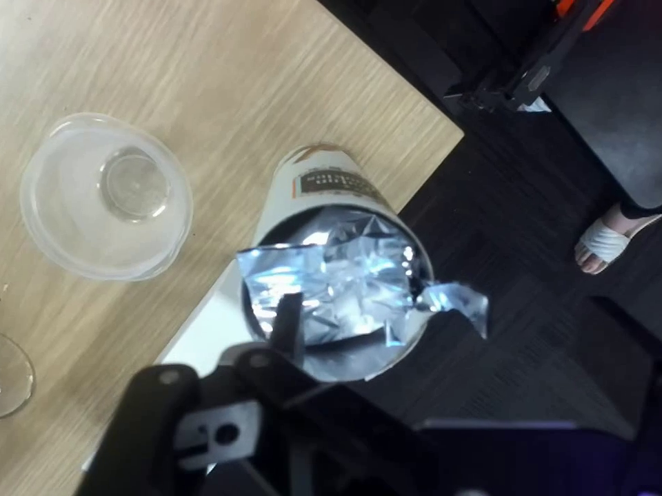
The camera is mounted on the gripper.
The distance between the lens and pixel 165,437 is 4in.
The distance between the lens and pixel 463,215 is 46in.
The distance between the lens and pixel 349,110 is 14in.
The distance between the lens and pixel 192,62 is 14in.
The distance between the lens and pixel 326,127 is 14in.
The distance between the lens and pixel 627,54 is 15in.
